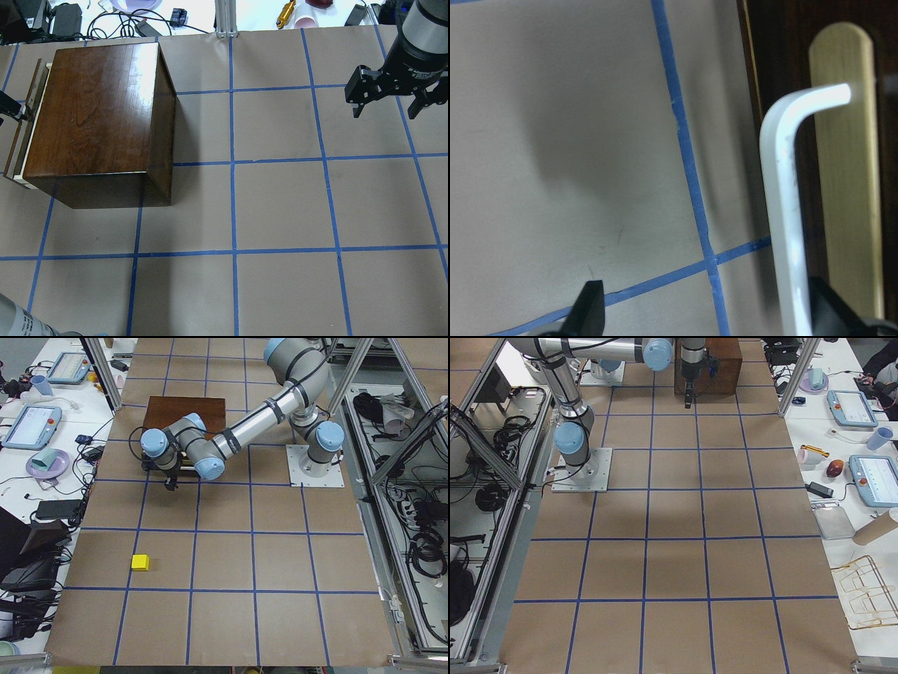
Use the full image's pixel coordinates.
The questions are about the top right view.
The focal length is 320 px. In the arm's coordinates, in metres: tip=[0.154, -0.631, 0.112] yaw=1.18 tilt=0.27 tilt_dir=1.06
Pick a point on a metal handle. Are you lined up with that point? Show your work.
Metal handle: pixel (786, 211)
Going straight down, the gripper lands at: (654, 219)
Error right in the picture ≈ 0.035 m
Error up in the picture ≈ 0.038 m
Picture right, in the arm's axes = (cos(yaw), sin(yaw)) = (cos(1.18), sin(1.18)) = (0.381, 0.925)
Picture up, in the arm's axes = (-sin(yaw), cos(yaw)) = (-0.925, 0.381)
Move = error right × picture right + error up × picture up = 0.035 × (0.381, 0.925) + 0.038 × (-0.925, 0.381) = (-0.022, 0.047) m
Goal = tip + move = (0.154, -0.631) + (-0.022, 0.047) = (0.132, -0.584) m
Distance to move = √((-0.022)² + 0.047²) = 0.052 m
Lined up (within 0.02 m)? 0.052 ≥ 0.02, so no
